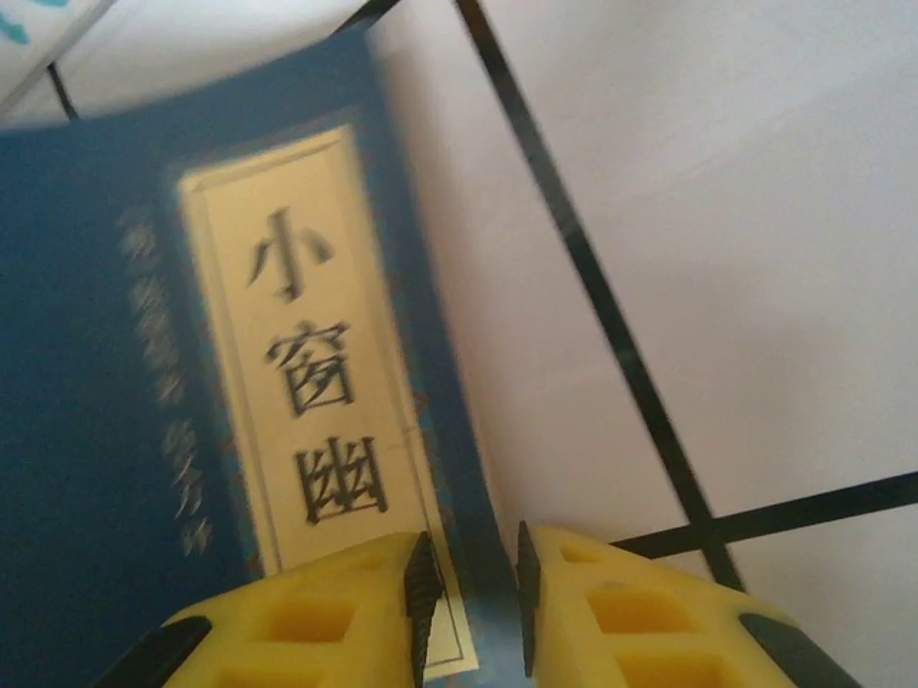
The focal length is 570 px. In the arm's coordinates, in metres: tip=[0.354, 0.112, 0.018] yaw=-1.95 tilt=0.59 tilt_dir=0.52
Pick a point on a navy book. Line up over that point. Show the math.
Navy book: at (131, 432)
Spot straight below the gripper: (471, 559)
Offset right in the picture ≈ -0.071 m
Offset up in the picture ≈ 0.017 m
Picture right, in the arm's axes = (cos(yaw), sin(yaw)) = (cos(-1.95), sin(-1.95)) = (-0.370, -0.929)
Picture up, in the arm's axes = (-sin(yaw), cos(yaw)) = (0.929, -0.370)
Move = offset right × picture right + offset up × picture up = -0.071 × (-0.370, -0.929) + 0.017 × (0.929, -0.370) = (0.042, 0.060) m
Target = tip + move = (0.354, 0.112) + (0.042, 0.060) = (0.396, 0.172) m
Length of the move = √(0.042² + 0.060²) = 0.073 m
Lined up to begin with (within 0.02 m)? 0.073 ≥ 0.02, so no
